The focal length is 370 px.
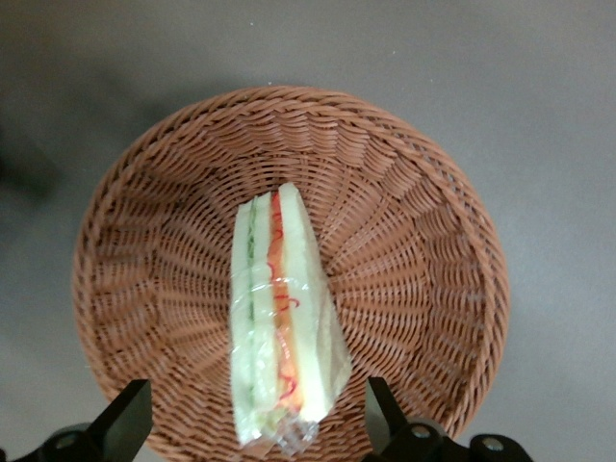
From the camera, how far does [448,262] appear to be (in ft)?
0.85

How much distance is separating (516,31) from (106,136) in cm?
31.0

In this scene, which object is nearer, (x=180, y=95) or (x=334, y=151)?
(x=334, y=151)

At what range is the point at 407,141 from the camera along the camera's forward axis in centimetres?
22.2

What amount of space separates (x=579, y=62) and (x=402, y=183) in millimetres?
151

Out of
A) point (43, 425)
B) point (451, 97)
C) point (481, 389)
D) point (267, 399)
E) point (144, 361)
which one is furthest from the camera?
point (43, 425)

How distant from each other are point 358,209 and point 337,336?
0.09m

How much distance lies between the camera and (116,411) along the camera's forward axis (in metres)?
0.12

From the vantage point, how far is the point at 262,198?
25.8 centimetres

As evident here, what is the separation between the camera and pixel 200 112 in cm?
22.5

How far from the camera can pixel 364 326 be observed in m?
0.28

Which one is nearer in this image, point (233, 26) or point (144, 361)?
point (233, 26)

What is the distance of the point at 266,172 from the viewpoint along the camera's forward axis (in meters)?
0.27

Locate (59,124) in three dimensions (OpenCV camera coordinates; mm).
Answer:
(-197, -87, 291)

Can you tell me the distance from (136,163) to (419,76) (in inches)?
7.91

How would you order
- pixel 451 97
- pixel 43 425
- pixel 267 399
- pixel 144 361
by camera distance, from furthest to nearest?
1. pixel 43 425
2. pixel 144 361
3. pixel 451 97
4. pixel 267 399

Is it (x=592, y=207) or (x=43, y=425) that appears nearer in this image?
(x=592, y=207)

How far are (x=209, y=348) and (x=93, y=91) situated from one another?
220 mm

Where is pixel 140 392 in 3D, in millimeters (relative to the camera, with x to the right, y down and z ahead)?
(-60, 55, 131)

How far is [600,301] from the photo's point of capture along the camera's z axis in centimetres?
28.6

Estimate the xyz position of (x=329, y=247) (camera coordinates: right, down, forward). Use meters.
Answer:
(0.014, 0.009, 0.275)

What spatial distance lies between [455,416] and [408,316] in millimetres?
73

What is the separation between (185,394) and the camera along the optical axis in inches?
11.89
